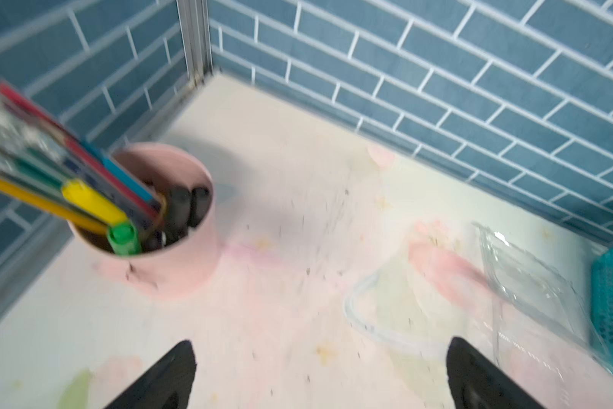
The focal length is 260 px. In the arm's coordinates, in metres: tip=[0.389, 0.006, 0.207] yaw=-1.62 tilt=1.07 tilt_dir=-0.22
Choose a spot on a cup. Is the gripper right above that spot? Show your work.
Cup: at (184, 269)
Where the gripper would land: (259, 361)
Offset right in the picture ≈ -0.081 m
Offset up in the picture ≈ 0.063 m
Picture right, in the arm's axes = (cos(yaw), sin(yaw)) = (cos(-1.62), sin(-1.62)) = (-0.049, -0.999)
Picture up, in the arm's axes = (-sin(yaw), cos(yaw)) = (0.999, -0.049)
Move = offset right × picture right + offset up × picture up = -0.081 × (-0.049, -0.999) + 0.063 × (0.999, -0.049) = (0.067, 0.078) m
Target = tip + move = (0.389, 0.006) + (0.067, 0.078) = (0.456, 0.084) m
Length of the move = √(0.067² + 0.078²) = 0.103 m
Lined up (within 0.02 m)? 0.103 ≥ 0.02, so no
